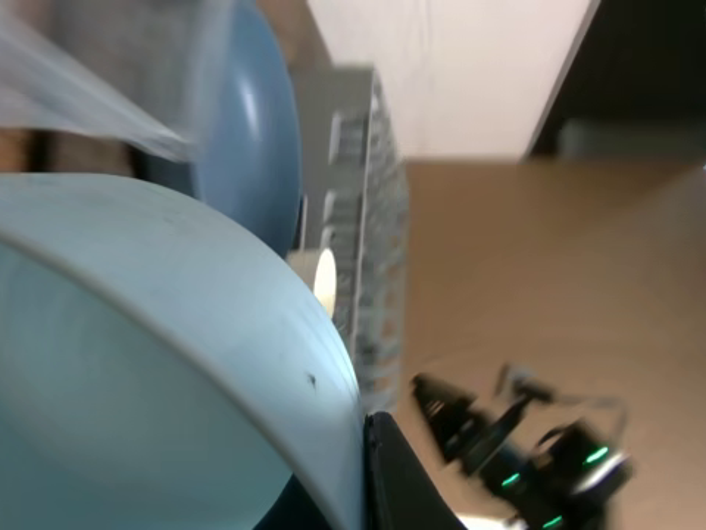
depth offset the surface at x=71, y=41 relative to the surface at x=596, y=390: -0.791 metres.
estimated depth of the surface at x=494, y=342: 1.076 metres.
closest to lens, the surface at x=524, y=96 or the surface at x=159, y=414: The surface at x=159, y=414.
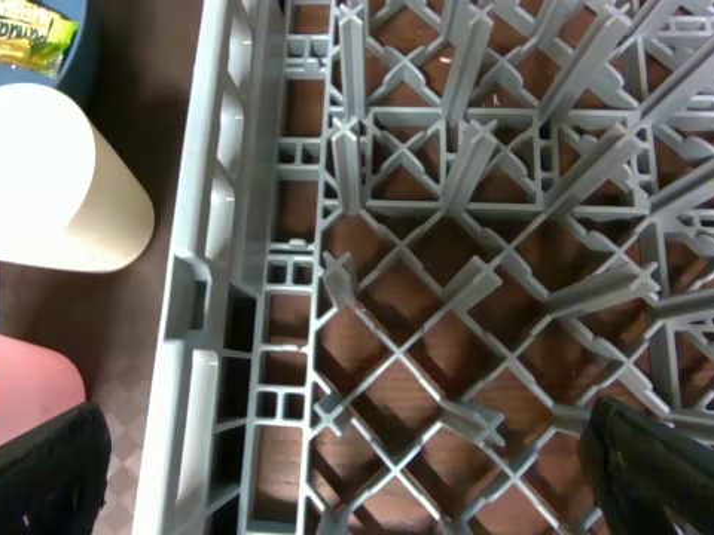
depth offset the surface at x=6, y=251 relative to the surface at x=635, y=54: -0.083 metres.
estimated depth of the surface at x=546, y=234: 0.261 metres.
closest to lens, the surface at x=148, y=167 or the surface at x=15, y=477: The surface at x=15, y=477.
